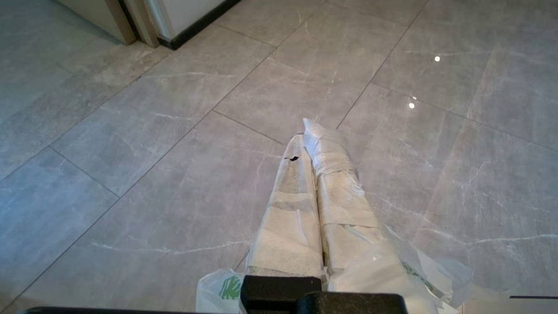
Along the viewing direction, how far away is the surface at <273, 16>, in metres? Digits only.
1.416
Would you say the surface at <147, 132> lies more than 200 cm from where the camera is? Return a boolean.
False
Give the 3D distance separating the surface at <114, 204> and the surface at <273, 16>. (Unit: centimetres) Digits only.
104.0
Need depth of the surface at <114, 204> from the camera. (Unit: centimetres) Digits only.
88.6
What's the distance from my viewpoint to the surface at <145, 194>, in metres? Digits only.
0.900
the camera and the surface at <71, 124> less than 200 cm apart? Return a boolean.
True
